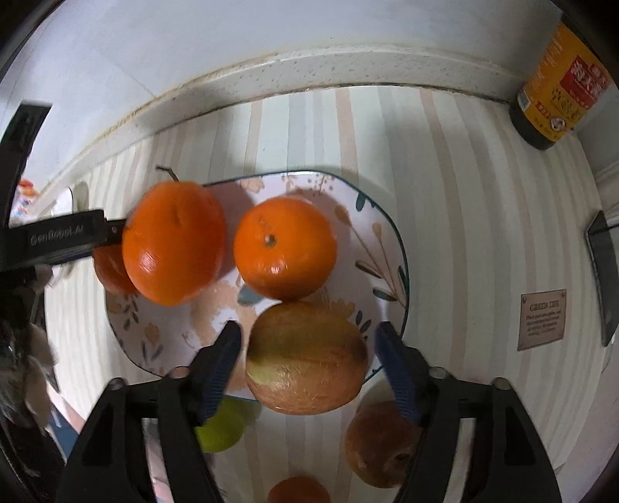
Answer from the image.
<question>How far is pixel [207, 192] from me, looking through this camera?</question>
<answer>About 5.7 inches</answer>
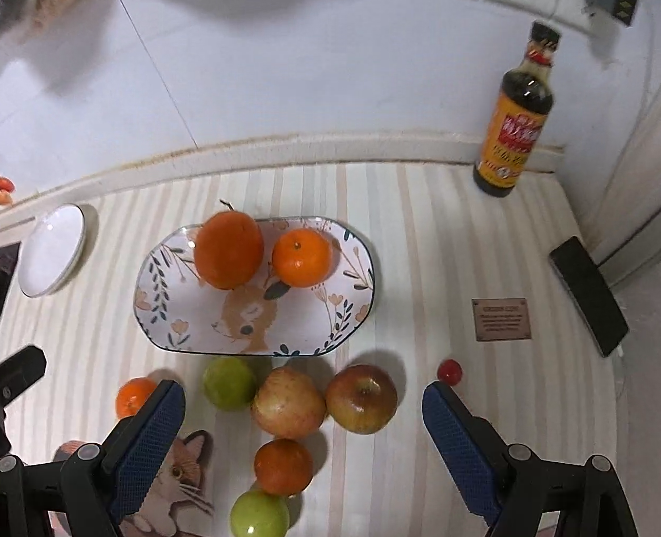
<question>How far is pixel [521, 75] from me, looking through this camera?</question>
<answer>About 10.1 inches</answer>
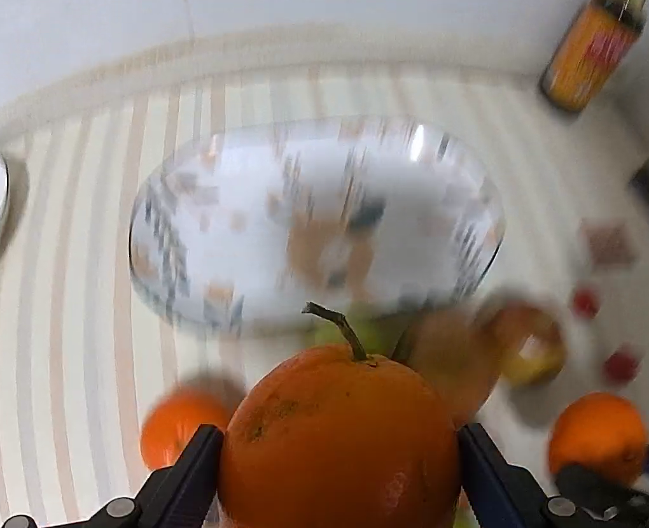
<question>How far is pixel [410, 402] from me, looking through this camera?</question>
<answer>About 3.7 inches</answer>
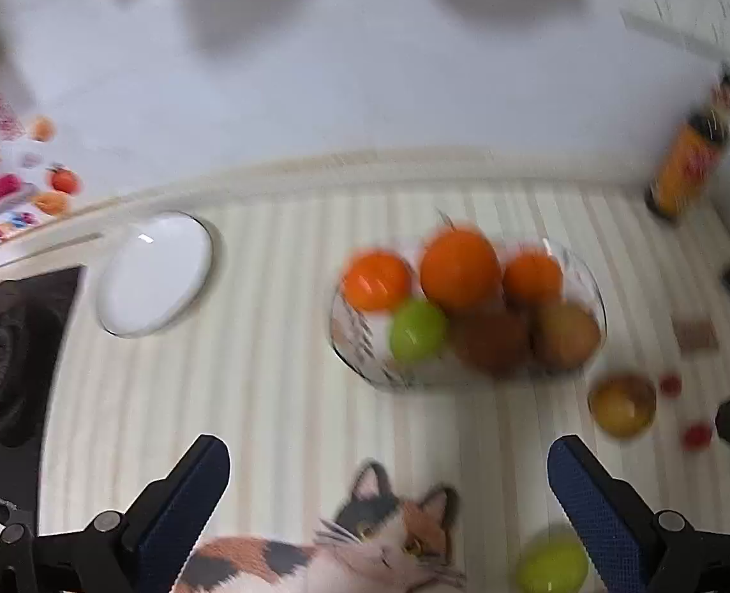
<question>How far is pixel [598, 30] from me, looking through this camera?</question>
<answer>About 10.9 inches</answer>
